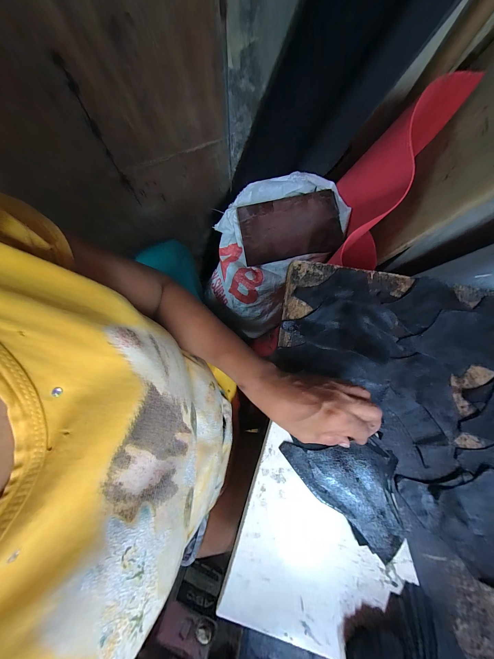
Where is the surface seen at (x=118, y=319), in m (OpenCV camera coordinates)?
(-0.105, -0.008, 0.187)

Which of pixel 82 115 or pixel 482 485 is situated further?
pixel 82 115

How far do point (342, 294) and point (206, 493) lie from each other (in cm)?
31.7

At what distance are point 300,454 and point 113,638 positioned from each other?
19.9 cm

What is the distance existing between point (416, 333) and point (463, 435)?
0.143 metres

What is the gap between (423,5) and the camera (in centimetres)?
38.9

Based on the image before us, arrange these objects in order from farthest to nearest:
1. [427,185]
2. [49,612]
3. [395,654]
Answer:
[427,185] > [395,654] > [49,612]

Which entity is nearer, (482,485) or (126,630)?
(126,630)

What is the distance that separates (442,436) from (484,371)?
11.7 cm

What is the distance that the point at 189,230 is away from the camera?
101.2cm

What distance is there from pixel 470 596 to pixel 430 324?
32.2 centimetres

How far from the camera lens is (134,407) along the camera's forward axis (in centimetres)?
16.8

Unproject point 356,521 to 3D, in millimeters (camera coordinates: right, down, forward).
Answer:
(120, 211, 252)

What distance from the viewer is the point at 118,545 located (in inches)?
5.55

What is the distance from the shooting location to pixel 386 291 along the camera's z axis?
1.172 ft

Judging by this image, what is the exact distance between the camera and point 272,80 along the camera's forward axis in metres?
0.565

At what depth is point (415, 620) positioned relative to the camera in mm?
230

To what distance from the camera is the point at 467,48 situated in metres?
0.451

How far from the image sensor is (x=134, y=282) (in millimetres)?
267

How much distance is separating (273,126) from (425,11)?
1.198ft

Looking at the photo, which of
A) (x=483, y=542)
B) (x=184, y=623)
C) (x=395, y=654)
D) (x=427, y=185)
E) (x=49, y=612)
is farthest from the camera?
(x=184, y=623)

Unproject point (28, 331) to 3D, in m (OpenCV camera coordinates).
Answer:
(-0.136, 0.001, 0.143)
